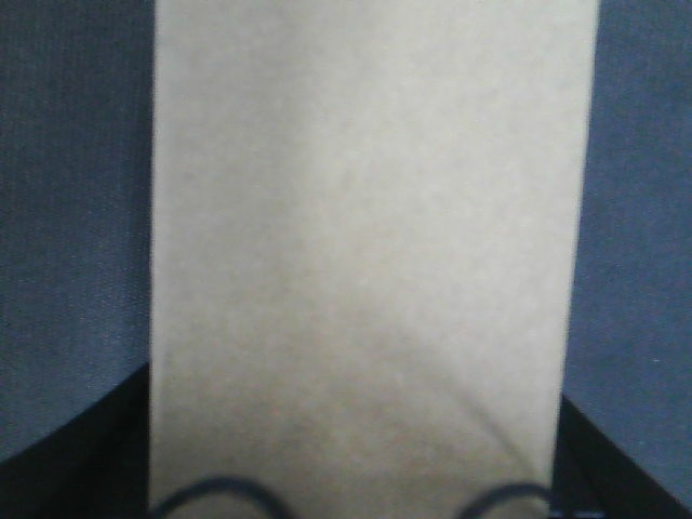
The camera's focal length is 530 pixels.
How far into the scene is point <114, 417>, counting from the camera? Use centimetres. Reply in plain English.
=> Point <114, 417> sits 7.9 cm from the camera.
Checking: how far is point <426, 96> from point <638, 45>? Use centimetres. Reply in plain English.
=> The distance from point <426, 96> to point <638, 45> is 18.7 cm.
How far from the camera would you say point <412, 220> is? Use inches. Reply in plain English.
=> From the lens, point <412, 220> is about 2.9 in away.
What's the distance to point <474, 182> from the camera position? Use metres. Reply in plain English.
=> Point <474, 182> appears at a camera distance of 0.073 m.
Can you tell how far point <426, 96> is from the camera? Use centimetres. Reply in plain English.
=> The camera sees point <426, 96> at a depth of 7.2 cm.
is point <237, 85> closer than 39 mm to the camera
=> no
